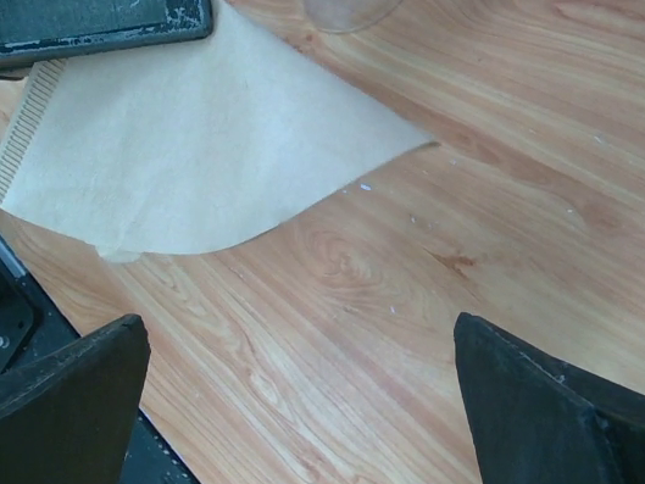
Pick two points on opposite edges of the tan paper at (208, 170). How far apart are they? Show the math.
Actual size ≈ 6.4 cm
Edge pixels: (162, 46), (235, 244)
Size in pixels = √((235 − 162)² + (244 − 46)²) = 211 px
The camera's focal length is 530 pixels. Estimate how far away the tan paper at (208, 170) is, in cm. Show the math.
Depth = focal length × actual size / size in pixels = 530 × 6.4 / 211 = 16.1 cm
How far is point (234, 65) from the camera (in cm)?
15.0
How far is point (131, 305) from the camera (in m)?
0.387
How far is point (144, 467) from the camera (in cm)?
34.9
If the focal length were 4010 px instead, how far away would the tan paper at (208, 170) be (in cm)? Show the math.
Depth = focal length × actual size / size in pixels = 4010 × 6.4 / 211 = 121.6 cm
